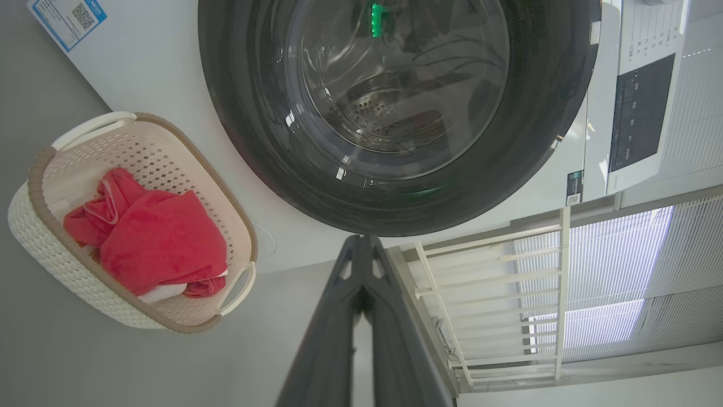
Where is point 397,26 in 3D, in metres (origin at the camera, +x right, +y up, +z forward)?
(0.049, 0.230, 0.367)

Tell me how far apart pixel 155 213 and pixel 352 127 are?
12.25 inches

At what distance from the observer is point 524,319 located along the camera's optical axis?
187.1 centimetres

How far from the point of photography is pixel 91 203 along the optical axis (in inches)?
13.87

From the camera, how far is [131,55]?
1.246 feet

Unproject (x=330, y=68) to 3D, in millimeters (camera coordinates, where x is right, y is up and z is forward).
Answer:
(-47, 197, 418)

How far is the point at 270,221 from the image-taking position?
536 millimetres

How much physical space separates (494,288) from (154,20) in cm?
198.9

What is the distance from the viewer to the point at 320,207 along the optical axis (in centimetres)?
45.1

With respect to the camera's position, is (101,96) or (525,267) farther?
(525,267)

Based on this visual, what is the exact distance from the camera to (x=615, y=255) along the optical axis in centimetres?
148.8

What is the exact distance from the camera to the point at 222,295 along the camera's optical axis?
0.42 m

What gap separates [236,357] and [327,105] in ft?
1.69

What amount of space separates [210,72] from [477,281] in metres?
1.83

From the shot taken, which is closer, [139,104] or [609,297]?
[139,104]

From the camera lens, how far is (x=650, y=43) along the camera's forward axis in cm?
32.1

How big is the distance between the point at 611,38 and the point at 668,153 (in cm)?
23.9

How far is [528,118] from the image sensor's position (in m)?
0.35

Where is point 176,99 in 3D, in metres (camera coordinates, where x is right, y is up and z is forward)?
(-0.282, 0.149, 0.411)

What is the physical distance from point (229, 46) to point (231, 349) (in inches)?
21.12

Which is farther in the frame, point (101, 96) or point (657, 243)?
point (657, 243)
